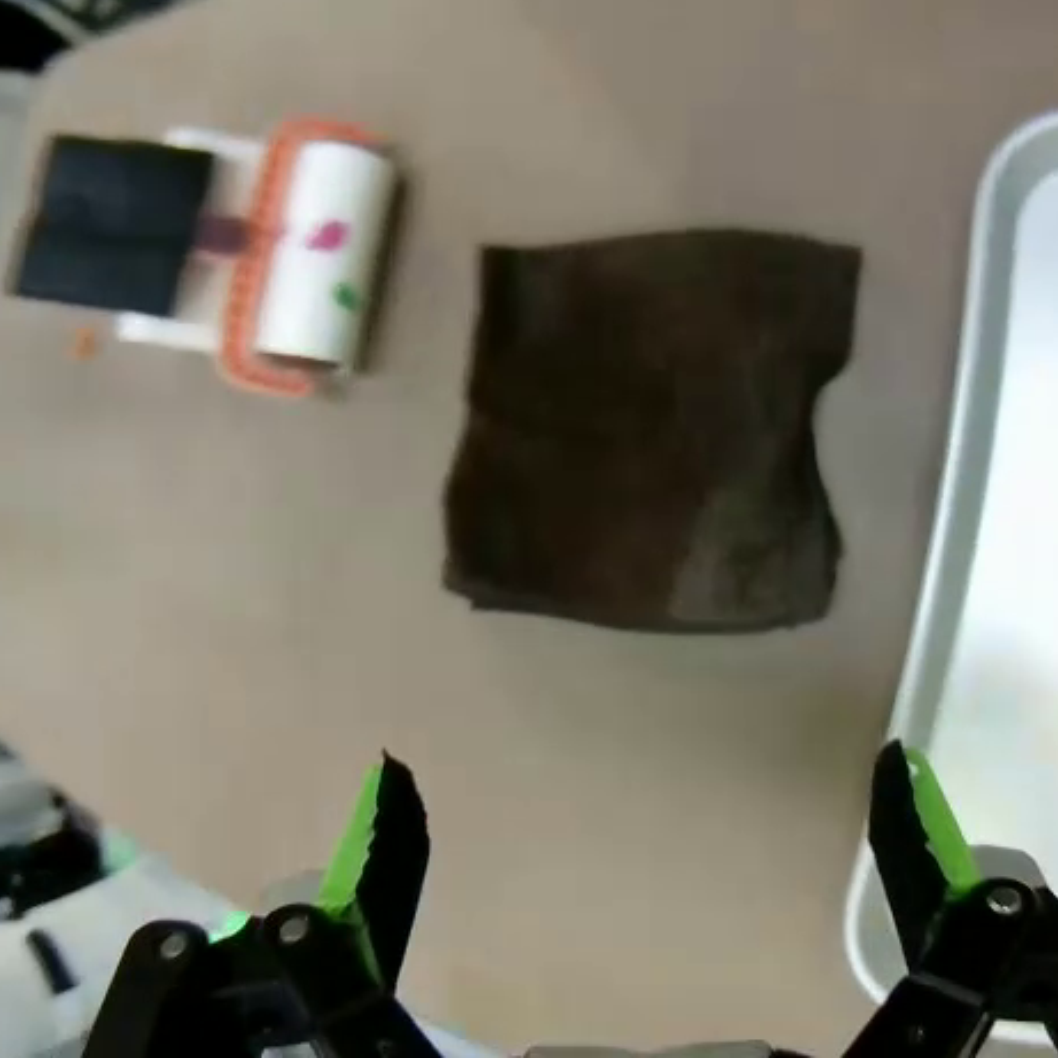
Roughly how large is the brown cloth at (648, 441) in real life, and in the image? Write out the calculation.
Real size ≈ 16.3 cm
Edge pixels: (635, 628), (663, 234)
Size in the image = √((663 − 635)² + (628 − 234)²) = 395 px
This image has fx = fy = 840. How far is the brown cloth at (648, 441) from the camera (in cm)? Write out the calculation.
Depth = focal length × real size ÷ size in the image = 840 × 16.3 ÷ 395 = 34.7 cm
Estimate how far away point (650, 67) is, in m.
0.348
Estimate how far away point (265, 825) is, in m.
0.433
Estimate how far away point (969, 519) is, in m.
0.288
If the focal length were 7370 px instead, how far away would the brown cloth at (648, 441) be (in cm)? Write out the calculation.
Depth = focal length × real size ÷ size in the image = 7370 × 16.3 ÷ 395 = 304.1 cm
